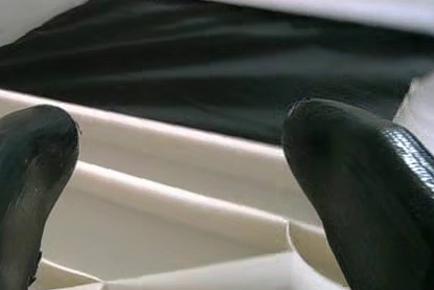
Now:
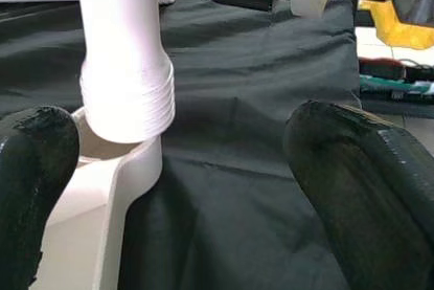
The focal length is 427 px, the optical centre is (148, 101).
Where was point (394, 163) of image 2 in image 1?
on the gripper
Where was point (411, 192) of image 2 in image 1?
on the gripper
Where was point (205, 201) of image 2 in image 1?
out of view
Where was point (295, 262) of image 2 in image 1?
out of view
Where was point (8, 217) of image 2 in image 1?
on the gripper
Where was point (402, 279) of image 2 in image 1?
on the gripper
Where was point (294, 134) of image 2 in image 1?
on the gripper
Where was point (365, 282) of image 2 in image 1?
on the gripper
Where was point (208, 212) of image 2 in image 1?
out of view
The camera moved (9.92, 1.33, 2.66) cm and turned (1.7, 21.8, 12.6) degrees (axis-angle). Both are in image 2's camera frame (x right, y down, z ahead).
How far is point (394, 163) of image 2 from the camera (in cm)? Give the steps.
In image 1: it moves with the camera, so can't triangulate
Estimated depth ≈ 6.7 cm
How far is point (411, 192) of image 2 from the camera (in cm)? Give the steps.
In image 1: it moves with the camera, so can't triangulate
Estimated depth ≈ 6.2 cm
